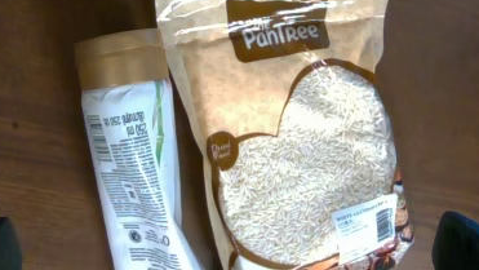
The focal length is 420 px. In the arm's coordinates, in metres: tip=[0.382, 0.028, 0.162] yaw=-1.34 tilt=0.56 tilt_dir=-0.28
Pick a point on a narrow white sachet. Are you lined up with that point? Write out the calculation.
Narrow white sachet: at (132, 194)
Where the gripper would land: (156, 161)
Gap right in the picture ≈ -0.011 m
Gap up in the picture ≈ -0.018 m
Picture right, in the arm's axes = (cos(yaw), sin(yaw)) = (cos(-1.34), sin(-1.34)) = (0.229, -0.973)
Picture up, in the arm's axes = (-sin(yaw), cos(yaw)) = (0.973, 0.229)
Move = gap right × picture right + gap up × picture up = -0.011 × (0.229, -0.973) + (-0.018) × (0.973, 0.229) = (-0.020, 0.007) m
Target = tip + move = (0.382, 0.028) + (-0.020, 0.007) = (0.362, 0.035) m
Length of the move = √((-0.020)² + 0.007²) = 0.021 m
Lined up (within 0.02 m)? 0.021 ≥ 0.02, so no
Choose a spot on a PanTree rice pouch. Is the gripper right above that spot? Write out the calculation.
PanTree rice pouch: at (293, 141)
Where the gripper would land: (156, 161)
Gap right in the picture ≈ 0.094 m
Gap up in the picture ≈ 0.005 m
Picture right, in the arm's axes = (cos(yaw), sin(yaw)) = (cos(-1.34), sin(-1.34)) = (0.229, -0.973)
Picture up, in the arm's axes = (-sin(yaw), cos(yaw)) = (0.973, 0.229)
Move = gap right × picture right + gap up × picture up = 0.094 × (0.229, -0.973) + 0.005 × (0.973, 0.229) = (0.026, -0.090) m
Target = tip + move = (0.382, 0.028) + (0.026, -0.090) = (0.408, -0.062) m
Length of the move = √(0.026² + (-0.090)²) = 0.094 m
Lined up (within 0.02 m)? 0.094 ≥ 0.02, so no
